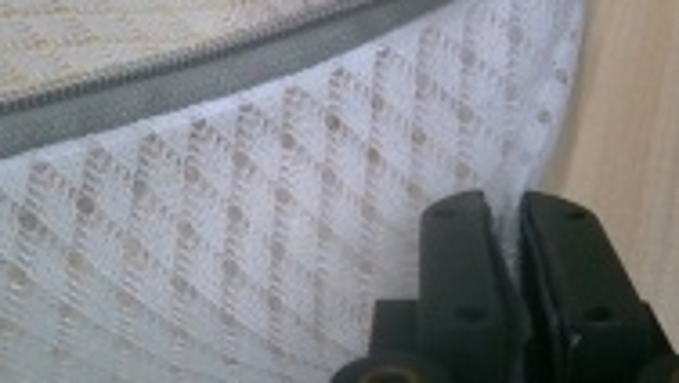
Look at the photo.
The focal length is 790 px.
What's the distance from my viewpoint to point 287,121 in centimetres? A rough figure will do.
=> about 11 cm
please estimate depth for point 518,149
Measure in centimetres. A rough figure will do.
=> about 11 cm
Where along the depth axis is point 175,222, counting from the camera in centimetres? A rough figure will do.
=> about 11 cm
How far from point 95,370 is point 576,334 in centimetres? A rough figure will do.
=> about 6 cm
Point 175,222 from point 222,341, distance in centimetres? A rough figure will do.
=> about 2 cm
